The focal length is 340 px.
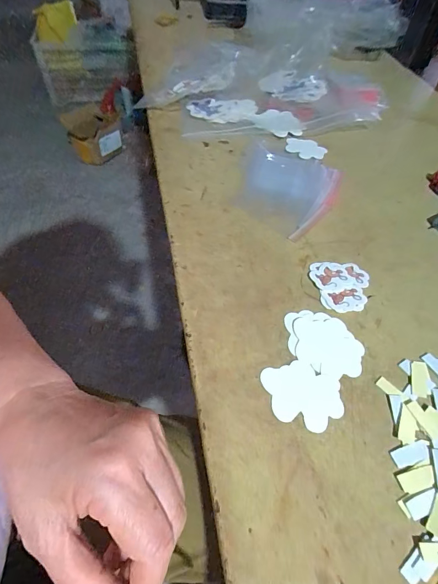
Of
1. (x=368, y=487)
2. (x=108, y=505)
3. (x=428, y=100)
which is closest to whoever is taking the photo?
(x=108, y=505)

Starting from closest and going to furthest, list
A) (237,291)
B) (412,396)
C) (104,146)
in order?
(412,396) → (237,291) → (104,146)

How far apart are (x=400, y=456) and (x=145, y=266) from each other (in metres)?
1.21

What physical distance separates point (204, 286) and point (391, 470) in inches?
8.24

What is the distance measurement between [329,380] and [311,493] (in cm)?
8.4

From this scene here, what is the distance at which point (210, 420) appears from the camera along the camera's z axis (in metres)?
0.25

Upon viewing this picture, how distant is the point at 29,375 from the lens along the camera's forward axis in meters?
0.21

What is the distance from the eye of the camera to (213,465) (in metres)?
0.23

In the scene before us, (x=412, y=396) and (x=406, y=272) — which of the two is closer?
(x=412, y=396)

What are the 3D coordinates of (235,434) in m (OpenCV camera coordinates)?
(0.012, 0.104, 0.245)

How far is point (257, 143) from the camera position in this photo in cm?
48.5

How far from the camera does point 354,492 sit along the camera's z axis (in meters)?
0.23

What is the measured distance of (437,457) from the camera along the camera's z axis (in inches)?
9.32

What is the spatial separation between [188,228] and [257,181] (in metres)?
0.13

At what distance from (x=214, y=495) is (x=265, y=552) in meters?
0.04

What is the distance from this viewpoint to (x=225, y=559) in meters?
0.20

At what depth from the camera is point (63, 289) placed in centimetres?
123.1

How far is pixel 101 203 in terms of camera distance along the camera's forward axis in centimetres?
152.4

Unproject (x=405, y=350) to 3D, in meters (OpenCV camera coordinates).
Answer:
(0.163, 0.051, 0.294)

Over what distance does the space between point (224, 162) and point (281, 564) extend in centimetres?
44.0

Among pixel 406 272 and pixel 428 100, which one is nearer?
pixel 406 272

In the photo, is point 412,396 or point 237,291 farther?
point 237,291

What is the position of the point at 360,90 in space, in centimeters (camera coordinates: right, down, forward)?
(25.0, -35.7, 59.5)
